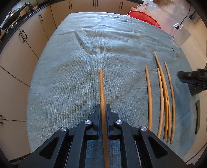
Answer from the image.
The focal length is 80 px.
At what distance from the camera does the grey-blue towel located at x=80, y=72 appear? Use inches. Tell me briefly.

About 5.7 inches.

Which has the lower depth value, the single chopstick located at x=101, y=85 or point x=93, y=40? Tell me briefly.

The nearer one is the single chopstick located at x=101, y=85.

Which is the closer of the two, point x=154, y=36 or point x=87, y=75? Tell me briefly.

point x=87, y=75

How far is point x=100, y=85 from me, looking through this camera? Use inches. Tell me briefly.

The depth is 5.4 inches.

